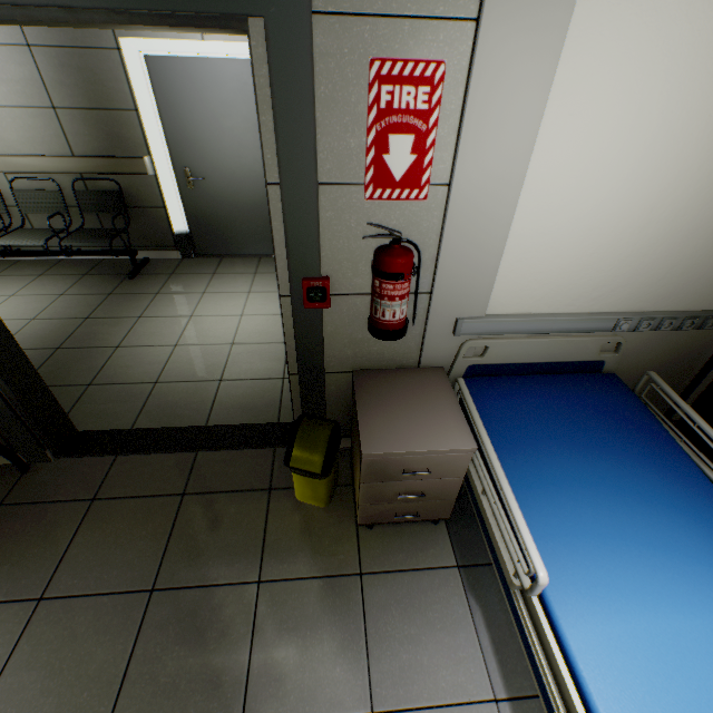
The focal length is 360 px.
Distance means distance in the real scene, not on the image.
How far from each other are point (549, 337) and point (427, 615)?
1.53 metres

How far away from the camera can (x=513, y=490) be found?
4.95ft

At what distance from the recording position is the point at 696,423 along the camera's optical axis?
1.66 m

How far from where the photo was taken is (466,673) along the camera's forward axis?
4.91ft

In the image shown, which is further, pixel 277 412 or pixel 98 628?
pixel 277 412

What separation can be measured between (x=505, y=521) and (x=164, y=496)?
1846mm

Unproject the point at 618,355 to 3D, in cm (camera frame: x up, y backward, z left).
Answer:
(0, -204, -150)

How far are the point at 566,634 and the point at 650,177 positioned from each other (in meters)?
1.76

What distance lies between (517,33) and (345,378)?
1579 millimetres

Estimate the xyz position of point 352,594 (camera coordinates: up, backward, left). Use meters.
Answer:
(-1.14, -1.71, 0.02)

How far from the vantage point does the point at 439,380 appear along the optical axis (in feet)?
6.23

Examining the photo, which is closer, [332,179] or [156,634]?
[332,179]

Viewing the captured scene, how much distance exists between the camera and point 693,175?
1.50 metres

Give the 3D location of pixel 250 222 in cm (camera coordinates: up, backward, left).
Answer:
(171, -453, 135)

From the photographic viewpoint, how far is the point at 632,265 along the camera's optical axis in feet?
5.71

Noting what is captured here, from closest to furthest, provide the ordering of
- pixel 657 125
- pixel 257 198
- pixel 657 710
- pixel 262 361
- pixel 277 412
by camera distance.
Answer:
pixel 657 710
pixel 657 125
pixel 277 412
pixel 262 361
pixel 257 198

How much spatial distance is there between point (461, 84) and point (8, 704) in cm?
288

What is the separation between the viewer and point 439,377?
1920mm

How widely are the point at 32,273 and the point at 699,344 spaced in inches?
250

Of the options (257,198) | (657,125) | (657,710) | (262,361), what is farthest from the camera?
(257,198)

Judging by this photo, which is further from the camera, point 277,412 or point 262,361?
point 262,361

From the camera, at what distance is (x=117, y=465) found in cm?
224

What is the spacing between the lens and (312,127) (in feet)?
4.16
